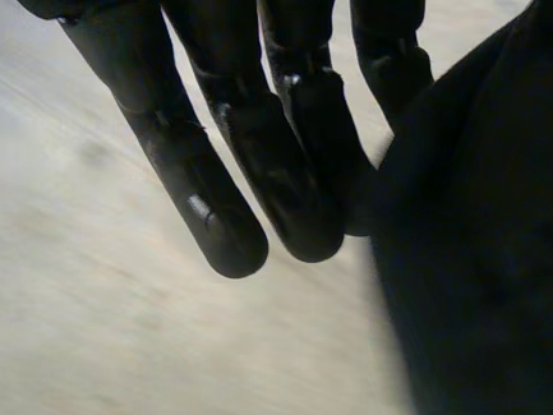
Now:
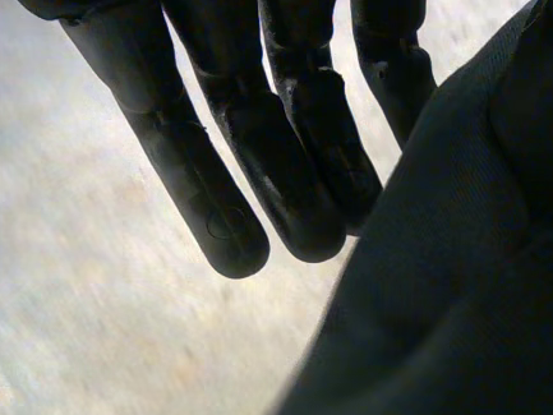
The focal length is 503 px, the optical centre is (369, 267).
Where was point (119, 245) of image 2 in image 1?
[20, 284]
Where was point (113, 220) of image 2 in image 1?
[12, 256]
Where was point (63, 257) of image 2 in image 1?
out of view
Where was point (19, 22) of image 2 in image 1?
out of view
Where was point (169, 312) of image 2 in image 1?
[82, 355]
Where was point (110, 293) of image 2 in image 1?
[9, 342]
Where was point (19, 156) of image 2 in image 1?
out of view
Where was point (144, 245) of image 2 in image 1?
[51, 281]
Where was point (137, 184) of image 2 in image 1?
[40, 212]
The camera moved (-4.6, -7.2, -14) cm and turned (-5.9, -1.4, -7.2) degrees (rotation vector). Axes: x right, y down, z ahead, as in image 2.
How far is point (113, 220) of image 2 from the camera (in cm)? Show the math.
Match in image 1: (12, 256)
Lens distortion: small
Without the rotation = (12, 256) rotated by (5.9, 1.4, 7.2) degrees = (33, 161)
Parallax in x = 33 - 113 = -80 px
Pixels from centre = 33 - 369 = -336 px
Depth = (focal length * move right - pixels from centre * move ahead) / parallax = (503 * (-4.6) - (-336) * (-14)) / (-80) = (-2313.8 - 4704) / (-80) = -7017.8 / (-80) = 87.7 cm
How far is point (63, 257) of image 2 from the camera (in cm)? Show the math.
Match in image 1: out of view, so can't triangulate
Depth ~ 85.1 cm
